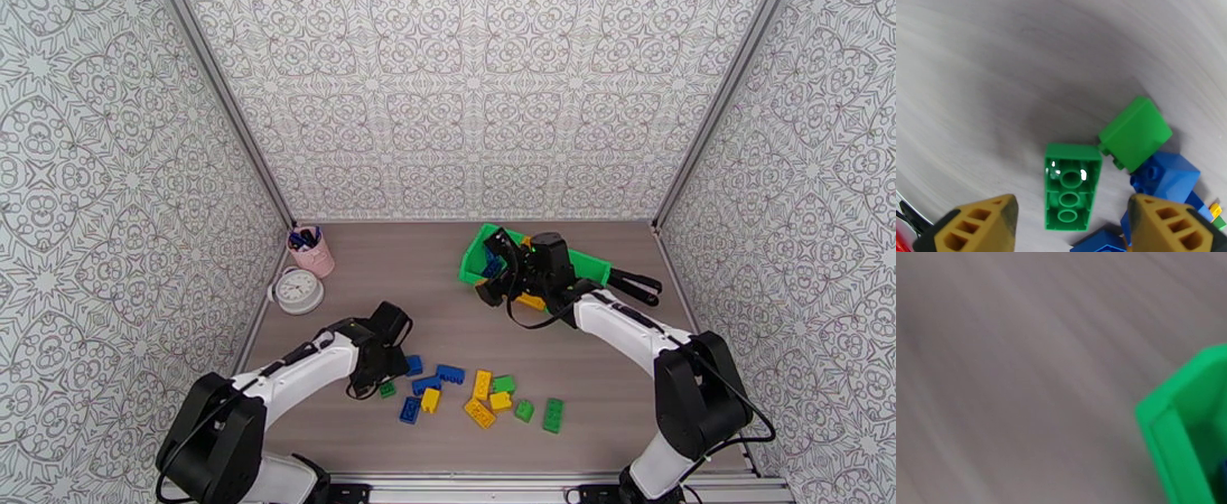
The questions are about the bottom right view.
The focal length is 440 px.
Out of the point at column 972, row 331 and the point at column 1140, row 420, which one is the farther away? point at column 972, row 331
Tell me the distance from the camera to the point at column 973, row 372. I need it in m. Digits only. 0.332
For my depth test, please say which of the point at column 1156, row 430 and the point at column 1165, row 371 is the farther object. point at column 1165, row 371
